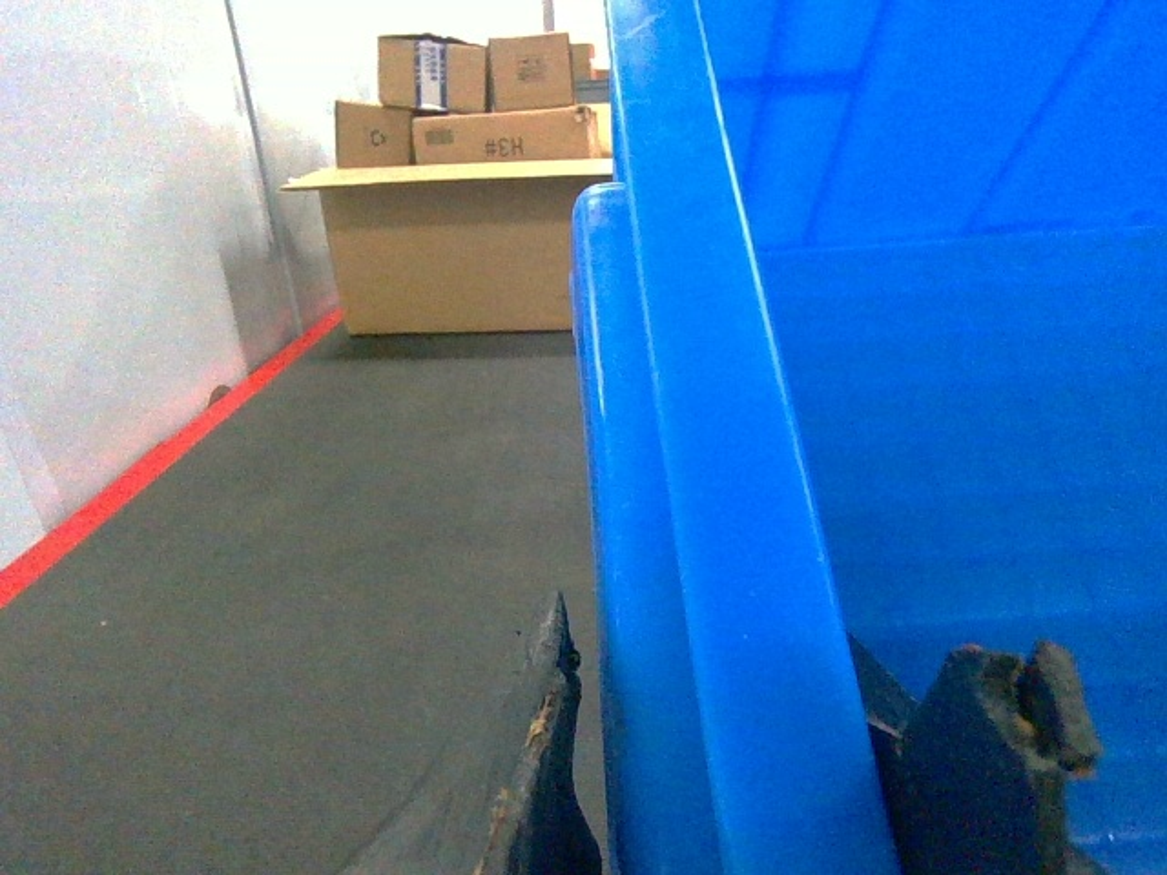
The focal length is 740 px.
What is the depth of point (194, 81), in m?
0.93
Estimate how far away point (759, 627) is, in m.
0.07
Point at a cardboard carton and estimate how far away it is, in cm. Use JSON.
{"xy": [431, 73], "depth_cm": 107.9}
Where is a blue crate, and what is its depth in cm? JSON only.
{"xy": [945, 308], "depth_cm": 27.8}
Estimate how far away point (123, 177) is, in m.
0.79
